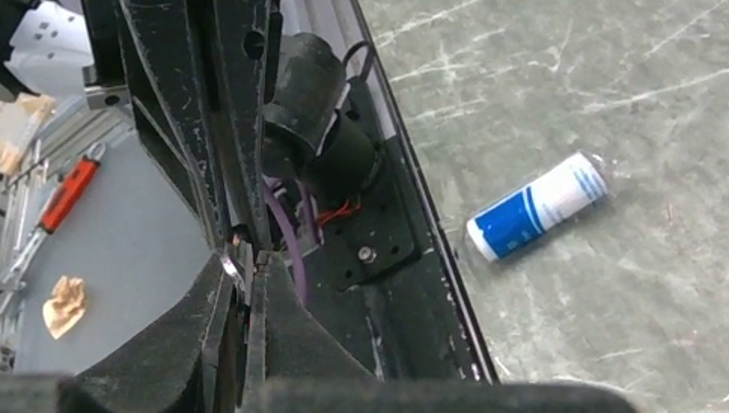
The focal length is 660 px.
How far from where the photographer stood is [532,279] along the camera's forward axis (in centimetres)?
42.4

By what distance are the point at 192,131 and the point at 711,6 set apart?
0.379 metres

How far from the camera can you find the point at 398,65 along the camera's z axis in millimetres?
581

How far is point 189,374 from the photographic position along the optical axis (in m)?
0.076

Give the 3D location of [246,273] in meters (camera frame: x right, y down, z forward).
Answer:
(-0.023, 0.013, 0.125)

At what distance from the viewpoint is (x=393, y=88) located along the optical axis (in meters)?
0.572

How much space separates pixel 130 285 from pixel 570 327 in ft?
1.414

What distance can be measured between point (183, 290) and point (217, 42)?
42.9cm

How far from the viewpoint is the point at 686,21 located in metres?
0.451

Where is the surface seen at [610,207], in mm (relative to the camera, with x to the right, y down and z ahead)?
(147, 0, 420)

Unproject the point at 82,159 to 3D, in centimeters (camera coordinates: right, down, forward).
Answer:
(-36.3, -6.1, 79.8)

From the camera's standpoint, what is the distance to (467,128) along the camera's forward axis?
1.659 feet

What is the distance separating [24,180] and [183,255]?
0.433 m

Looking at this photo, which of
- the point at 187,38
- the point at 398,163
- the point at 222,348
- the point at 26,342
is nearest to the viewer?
the point at 222,348

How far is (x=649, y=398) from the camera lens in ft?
1.181

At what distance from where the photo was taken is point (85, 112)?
2.916 feet

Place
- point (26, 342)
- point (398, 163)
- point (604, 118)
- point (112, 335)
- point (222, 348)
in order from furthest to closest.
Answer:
point (26, 342), point (112, 335), point (398, 163), point (604, 118), point (222, 348)

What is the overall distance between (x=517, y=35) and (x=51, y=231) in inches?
23.27

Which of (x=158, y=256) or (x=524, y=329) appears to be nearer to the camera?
(x=524, y=329)

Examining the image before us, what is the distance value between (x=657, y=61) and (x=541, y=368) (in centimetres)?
21.4

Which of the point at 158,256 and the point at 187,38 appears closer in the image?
the point at 187,38

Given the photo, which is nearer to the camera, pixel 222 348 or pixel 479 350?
pixel 222 348

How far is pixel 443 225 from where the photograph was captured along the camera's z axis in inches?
18.81
